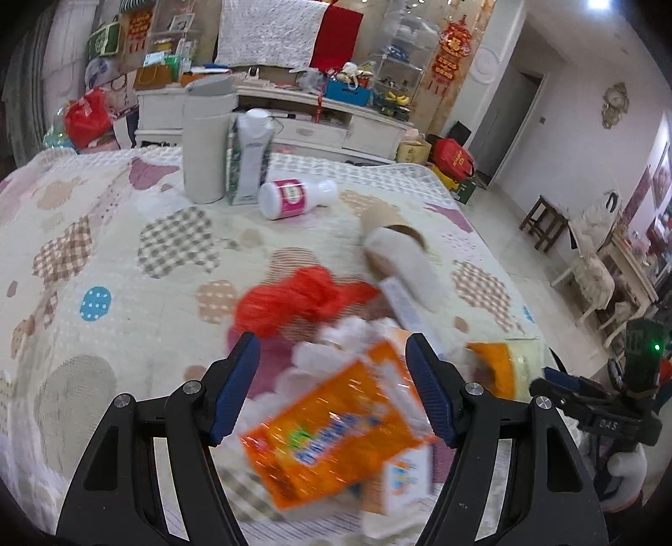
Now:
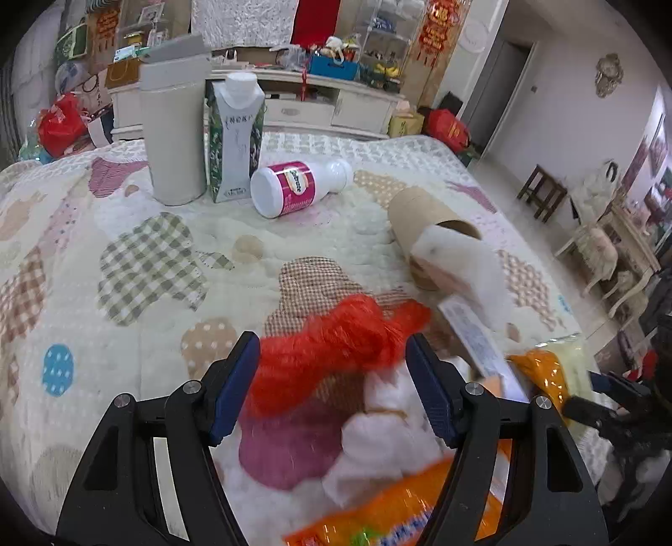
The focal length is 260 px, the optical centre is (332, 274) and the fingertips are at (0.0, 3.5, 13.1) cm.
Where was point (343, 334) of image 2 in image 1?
[303, 283]
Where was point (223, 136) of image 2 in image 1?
[241, 156]
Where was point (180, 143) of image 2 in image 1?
[209, 157]
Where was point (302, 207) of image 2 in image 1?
[296, 214]
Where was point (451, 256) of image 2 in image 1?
[386, 246]
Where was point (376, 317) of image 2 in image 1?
[327, 279]
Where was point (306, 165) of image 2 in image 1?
[302, 183]
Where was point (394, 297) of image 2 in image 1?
[352, 280]
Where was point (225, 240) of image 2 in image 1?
[236, 231]
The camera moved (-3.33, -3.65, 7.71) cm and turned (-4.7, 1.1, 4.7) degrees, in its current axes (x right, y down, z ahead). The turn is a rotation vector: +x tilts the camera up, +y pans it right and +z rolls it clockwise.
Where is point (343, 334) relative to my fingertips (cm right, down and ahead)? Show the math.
Match in image 1: (303, 283)
Lens distortion: small
Corrected for the turn = (303, 283) rotated by (4.7, -1.1, -4.7) degrees = (298, 264)
Shift in y = 264 - 334 = -70 px
Pixels from centre = 264 - 274 = -10 px
Depth = (focal length * move down - pixels from centre * move ahead) / shift = (260 * (-3.65) - (-10) * 7.71) / (-70) = (-949 - (-77.1)) / (-70) = -871.9 / (-70) = 12.5 cm
Right of the camera = (x - centre x) * depth / focal length = (343 - 332) * 12.5 / 260 = 0.5 cm
Down from the camera = (y - centre y) * depth / focal length = (334 - 274) * 12.5 / 260 = 2.9 cm
Offset = (right, down, depth) - fingertips = (0.5, 2.9, 12.5) - (0.0, 3.5, 13.1) = (0.5, -0.6, -0.6) cm
Between the fingers? yes
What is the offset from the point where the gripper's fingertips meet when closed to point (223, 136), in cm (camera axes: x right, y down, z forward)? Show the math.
Match in image 1: (241, 156)
Lens distortion: too large to triangulate
Estimated depth ≈ 19.2 cm
Right of the camera ≈ -9.7 cm
Down from the camera ≈ -12.3 cm
Offset = (right, down, depth) - fingertips = (-9.7, -12.3, 19.2) - (0.0, 3.5, 13.1) = (-9.7, -15.8, 6.1) cm
Between the fingers? no
